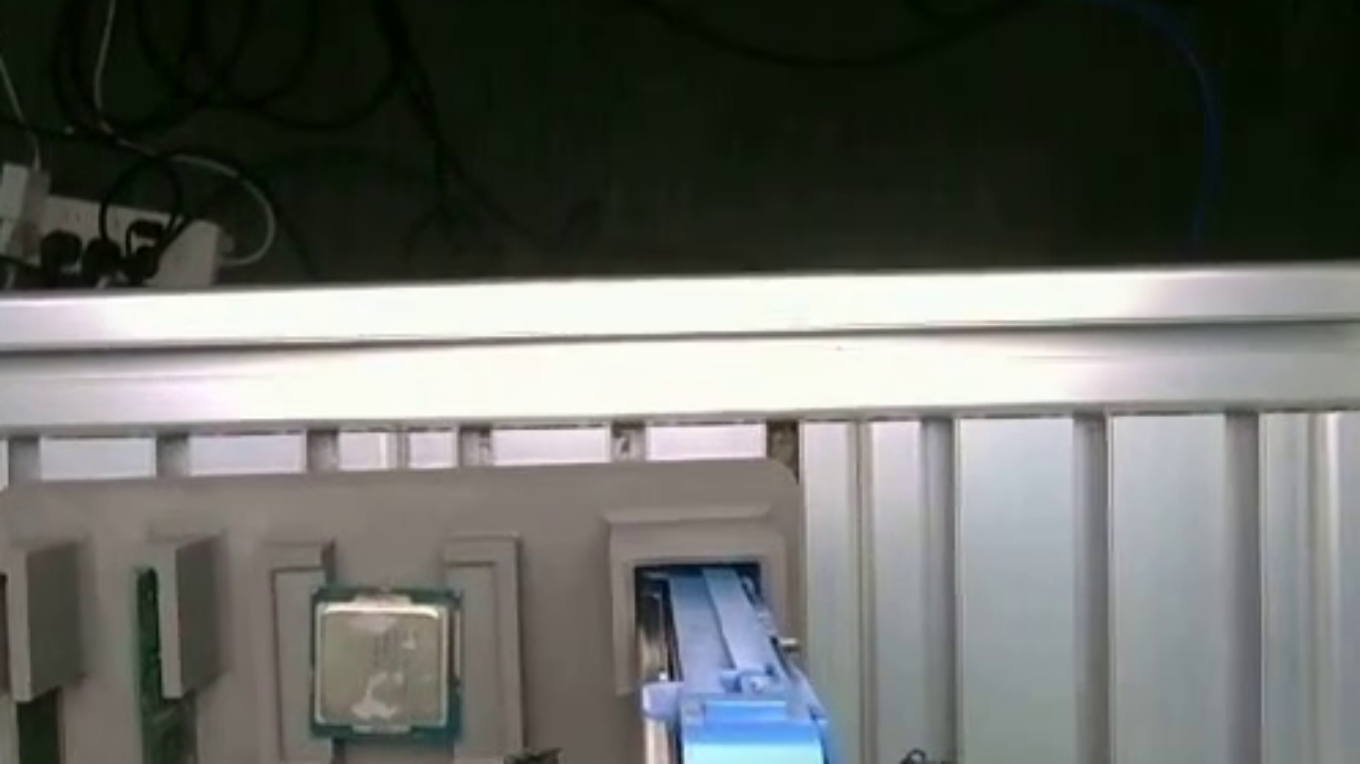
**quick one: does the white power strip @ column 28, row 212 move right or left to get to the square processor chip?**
Right.

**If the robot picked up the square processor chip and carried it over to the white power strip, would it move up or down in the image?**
Up.

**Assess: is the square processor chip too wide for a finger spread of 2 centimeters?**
Yes.

